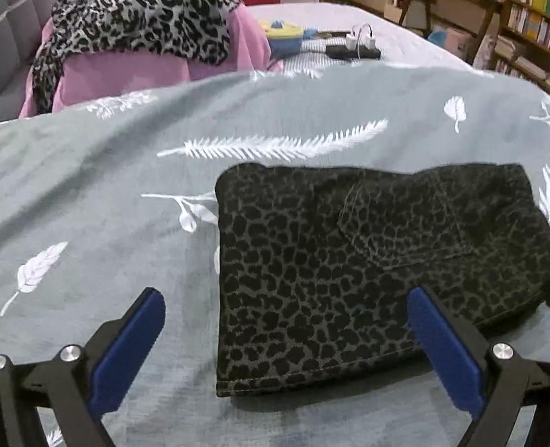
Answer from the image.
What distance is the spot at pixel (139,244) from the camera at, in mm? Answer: Around 279 mm.
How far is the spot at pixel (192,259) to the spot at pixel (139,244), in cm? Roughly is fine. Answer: That's roughly 6 cm.
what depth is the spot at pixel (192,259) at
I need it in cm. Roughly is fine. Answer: Somewhere near 27 cm.
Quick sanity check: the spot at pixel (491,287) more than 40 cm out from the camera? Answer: No.
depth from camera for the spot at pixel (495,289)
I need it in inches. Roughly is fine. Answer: Roughly 7 in.
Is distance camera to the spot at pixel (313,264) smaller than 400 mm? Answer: Yes.
